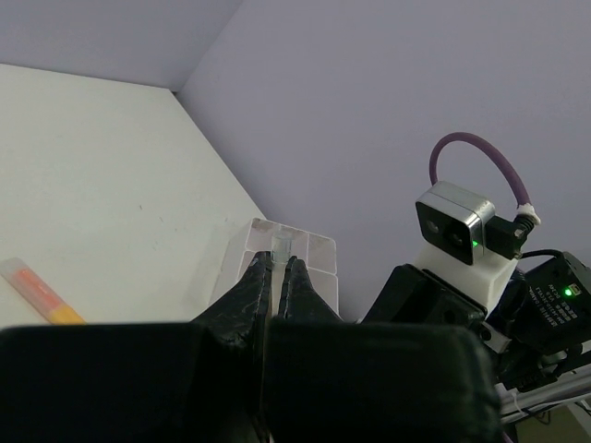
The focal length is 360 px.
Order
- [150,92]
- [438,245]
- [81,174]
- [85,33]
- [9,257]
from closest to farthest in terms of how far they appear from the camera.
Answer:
1. [438,245]
2. [9,257]
3. [81,174]
4. [85,33]
5. [150,92]

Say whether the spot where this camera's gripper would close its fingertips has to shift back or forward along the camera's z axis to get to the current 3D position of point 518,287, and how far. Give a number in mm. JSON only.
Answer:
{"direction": "forward", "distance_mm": 105}

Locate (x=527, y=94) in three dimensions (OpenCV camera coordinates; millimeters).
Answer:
(390, -219, 603)

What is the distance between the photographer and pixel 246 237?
0.61 m

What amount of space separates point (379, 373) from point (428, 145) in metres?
0.72

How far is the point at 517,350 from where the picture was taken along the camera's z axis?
0.28 m

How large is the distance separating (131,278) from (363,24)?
2.001 ft

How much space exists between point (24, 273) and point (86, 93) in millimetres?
396

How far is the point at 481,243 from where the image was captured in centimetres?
21.2

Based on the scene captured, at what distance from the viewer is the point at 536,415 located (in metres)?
0.72

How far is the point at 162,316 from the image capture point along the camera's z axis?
0.49 metres

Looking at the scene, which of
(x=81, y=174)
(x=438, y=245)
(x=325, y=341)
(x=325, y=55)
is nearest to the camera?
(x=325, y=341)

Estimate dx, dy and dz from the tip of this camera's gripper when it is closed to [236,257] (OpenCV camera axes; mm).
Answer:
(-88, 36, 431)

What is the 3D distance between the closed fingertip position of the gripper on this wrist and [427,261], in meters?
0.13

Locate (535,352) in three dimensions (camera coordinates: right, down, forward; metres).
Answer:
(0.186, 0.099, 0.278)

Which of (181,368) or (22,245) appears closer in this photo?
(181,368)

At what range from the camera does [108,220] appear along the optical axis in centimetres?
51.8

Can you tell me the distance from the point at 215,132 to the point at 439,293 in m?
0.76

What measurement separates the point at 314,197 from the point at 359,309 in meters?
0.28

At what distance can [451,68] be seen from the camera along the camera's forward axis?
0.64 meters

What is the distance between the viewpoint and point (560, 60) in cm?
57.4

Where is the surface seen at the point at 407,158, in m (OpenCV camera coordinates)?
(0.220, -0.131, 0.711)

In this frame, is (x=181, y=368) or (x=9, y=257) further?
(x=9, y=257)

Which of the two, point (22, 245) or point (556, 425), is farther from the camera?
point (556, 425)

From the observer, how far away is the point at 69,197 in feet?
1.62

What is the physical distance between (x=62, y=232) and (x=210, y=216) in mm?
265

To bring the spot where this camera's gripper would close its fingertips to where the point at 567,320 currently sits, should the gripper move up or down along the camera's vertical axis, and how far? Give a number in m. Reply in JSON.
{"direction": "down", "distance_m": 0.047}
